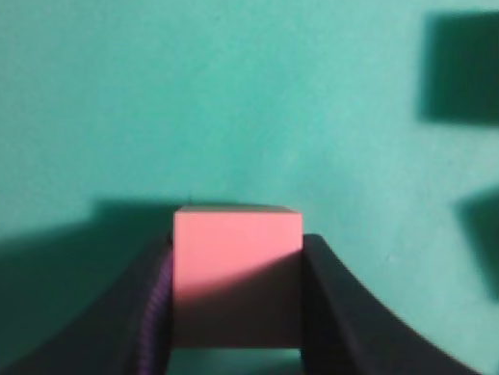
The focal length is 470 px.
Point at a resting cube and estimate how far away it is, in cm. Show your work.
Position in the image: (237, 254)
Edge pixels: (173, 277), (300, 277)
Size in pixels = 300 - 173 = 127 px
True size: about 2.9 cm
Distance from the camera = focal length * true size / size in pixels = 470 * 2.9 / 127 = 10.7 cm
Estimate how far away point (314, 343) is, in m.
0.098
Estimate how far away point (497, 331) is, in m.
0.131
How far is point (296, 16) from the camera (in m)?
0.135
